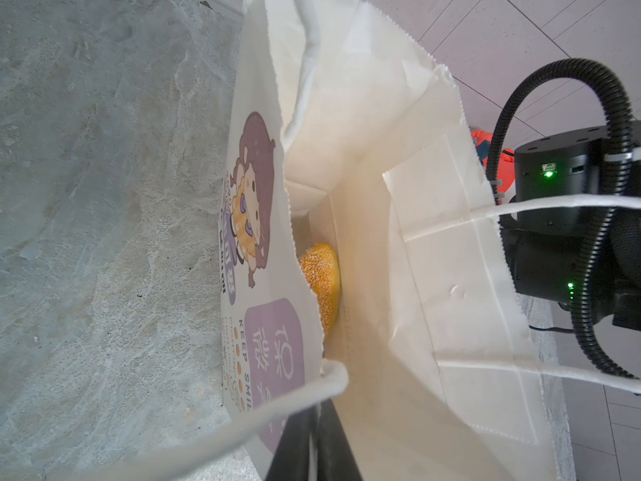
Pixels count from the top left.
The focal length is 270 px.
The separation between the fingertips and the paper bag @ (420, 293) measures 15 centimeters.
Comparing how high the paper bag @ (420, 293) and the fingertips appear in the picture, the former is higher.
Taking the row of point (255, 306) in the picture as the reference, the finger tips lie below it.
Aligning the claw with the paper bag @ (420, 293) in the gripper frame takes 9 centimeters right and 4 centimeters down.
